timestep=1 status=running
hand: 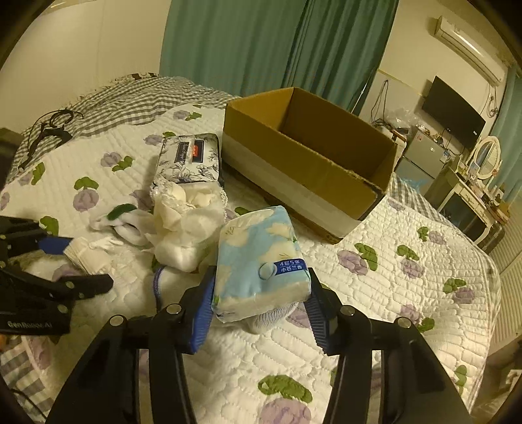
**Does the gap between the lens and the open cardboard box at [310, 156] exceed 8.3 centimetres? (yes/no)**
yes

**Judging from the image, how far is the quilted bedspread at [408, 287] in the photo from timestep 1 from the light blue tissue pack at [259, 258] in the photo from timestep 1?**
25.3 centimetres

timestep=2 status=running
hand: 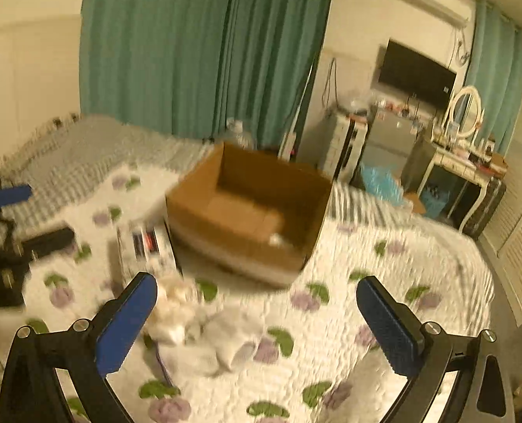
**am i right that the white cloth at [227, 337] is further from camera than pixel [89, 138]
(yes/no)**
no

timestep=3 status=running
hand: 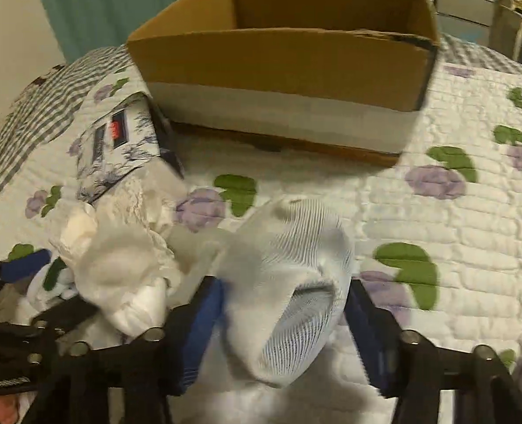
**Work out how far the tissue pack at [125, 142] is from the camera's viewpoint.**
17.6 centimetres

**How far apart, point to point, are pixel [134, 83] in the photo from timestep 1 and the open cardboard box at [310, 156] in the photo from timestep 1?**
87.8 centimetres

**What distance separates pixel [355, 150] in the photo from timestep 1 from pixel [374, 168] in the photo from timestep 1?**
5.0 centimetres

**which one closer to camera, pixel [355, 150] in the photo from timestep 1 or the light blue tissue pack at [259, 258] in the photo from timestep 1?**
the light blue tissue pack at [259, 258] in the photo from timestep 1

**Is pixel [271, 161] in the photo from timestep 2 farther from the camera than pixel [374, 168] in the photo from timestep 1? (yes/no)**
yes

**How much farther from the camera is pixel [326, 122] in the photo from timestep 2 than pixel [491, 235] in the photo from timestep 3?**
190.6 centimetres

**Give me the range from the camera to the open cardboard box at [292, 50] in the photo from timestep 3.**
12.7 centimetres

